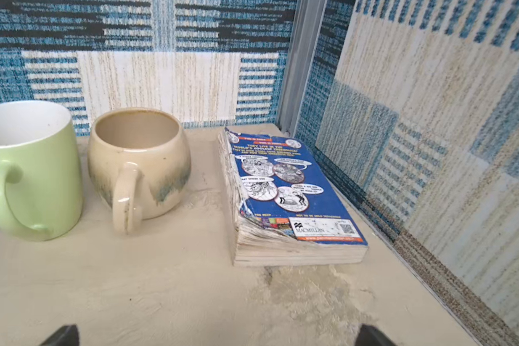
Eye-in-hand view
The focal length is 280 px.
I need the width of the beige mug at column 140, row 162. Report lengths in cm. 9.5 centimetres.
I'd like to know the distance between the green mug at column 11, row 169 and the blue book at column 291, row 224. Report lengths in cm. 23.8 centimetres.
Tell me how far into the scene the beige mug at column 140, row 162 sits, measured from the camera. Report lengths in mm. 247 millimetres.
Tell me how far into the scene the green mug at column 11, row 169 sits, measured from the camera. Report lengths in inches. 8.2 inches.
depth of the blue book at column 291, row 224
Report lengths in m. 0.276 metres.
